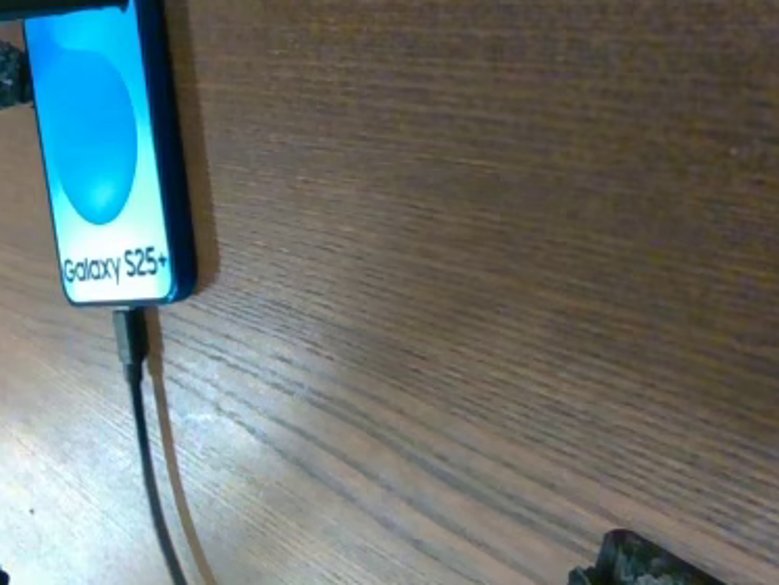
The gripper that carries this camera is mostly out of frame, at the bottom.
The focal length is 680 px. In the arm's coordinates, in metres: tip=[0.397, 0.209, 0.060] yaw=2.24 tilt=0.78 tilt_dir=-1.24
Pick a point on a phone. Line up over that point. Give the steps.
Phone: pixel (107, 123)
Spot straight below the gripper: (512, 432)
Error right in the image ≈ -0.133 m
Error up in the image ≈ 0.069 m
Image right, in the arm's axes = (cos(yaw), sin(yaw)) = (cos(2.24), sin(2.24)) = (-0.620, 0.784)
Image up, in the arm's axes = (-sin(yaw), cos(yaw)) = (-0.784, -0.620)
Move = error right * image right + error up * image up = -0.133 * (-0.620, 0.784) + 0.069 * (-0.784, -0.620) = (0.028, -0.147) m
Target = tip + move = (0.397, 0.209) + (0.028, -0.147) = (0.425, 0.062) m
Distance to move = sqrt(0.028^2 + (-0.147)^2) = 0.150 m
Lined up before the move (within 0.02 m)? 0.150 >= 0.02, so no
